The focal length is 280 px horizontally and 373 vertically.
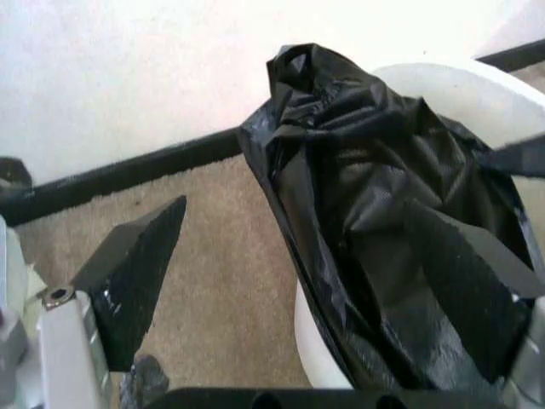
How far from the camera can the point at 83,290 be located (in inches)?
2.85

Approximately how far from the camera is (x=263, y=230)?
494 mm

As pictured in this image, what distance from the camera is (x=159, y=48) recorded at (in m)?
0.39

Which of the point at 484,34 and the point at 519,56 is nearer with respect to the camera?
the point at 484,34

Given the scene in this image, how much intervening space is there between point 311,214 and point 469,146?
11.0 cm

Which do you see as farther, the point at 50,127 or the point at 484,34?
the point at 484,34

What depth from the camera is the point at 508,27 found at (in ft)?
1.96

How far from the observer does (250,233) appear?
49.1cm

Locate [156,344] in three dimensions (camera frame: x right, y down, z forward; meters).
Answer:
(-0.167, 0.149, 0.402)

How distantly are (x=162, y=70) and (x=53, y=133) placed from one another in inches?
7.06

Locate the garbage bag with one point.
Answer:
[375, 212]

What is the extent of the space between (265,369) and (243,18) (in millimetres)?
376

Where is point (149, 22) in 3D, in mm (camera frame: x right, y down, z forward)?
(-159, -183, 359)

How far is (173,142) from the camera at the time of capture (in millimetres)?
498

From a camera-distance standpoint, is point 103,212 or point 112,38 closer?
point 112,38

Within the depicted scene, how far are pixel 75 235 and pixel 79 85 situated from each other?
199 mm

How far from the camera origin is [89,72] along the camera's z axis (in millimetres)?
372

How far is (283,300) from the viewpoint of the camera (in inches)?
17.10
